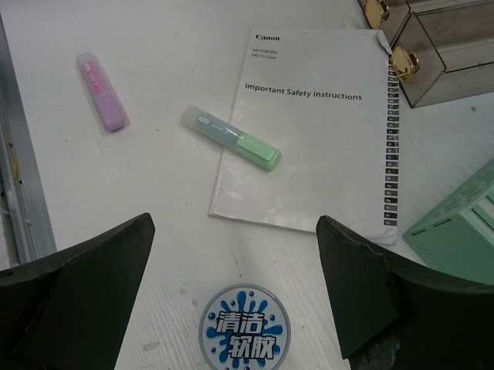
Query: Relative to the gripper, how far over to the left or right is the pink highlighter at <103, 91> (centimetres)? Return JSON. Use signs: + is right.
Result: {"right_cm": -16.0}
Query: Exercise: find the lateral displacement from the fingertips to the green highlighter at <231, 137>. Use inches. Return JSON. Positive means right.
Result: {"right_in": -0.4}
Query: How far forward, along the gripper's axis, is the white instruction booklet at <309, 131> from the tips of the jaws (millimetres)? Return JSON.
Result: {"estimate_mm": 177}
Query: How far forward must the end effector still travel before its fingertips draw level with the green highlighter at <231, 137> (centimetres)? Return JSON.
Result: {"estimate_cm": 15.9}
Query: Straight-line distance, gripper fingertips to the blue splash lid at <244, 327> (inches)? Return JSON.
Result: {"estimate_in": 3.9}
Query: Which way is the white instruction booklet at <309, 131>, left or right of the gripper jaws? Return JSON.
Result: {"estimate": "right"}
